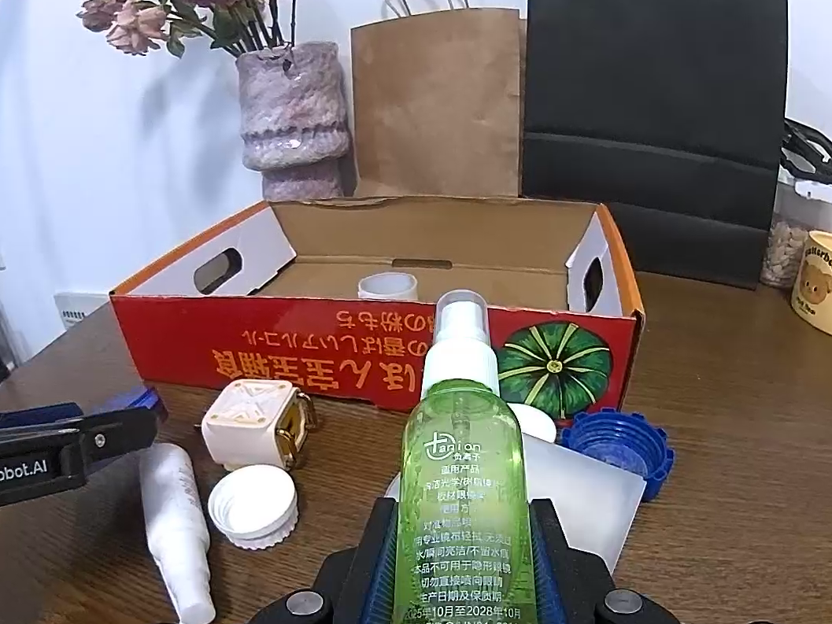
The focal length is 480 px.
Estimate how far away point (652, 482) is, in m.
0.196
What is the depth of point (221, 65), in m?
0.523
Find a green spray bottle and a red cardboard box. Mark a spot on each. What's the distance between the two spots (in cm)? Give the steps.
Green spray bottle: at (464, 619), depth ≈ 8.6 cm
Red cardboard box: at (530, 256), depth ≈ 42.1 cm
Gap in the image plane ≈ 17.0 cm
Depth gap = 42.1 − 8.6 = 33.5 cm
Distance = √(gap in the image plane² + depth gap²) = √(17.0² + 33.5²) = 37.6 cm
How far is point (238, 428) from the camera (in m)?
0.206
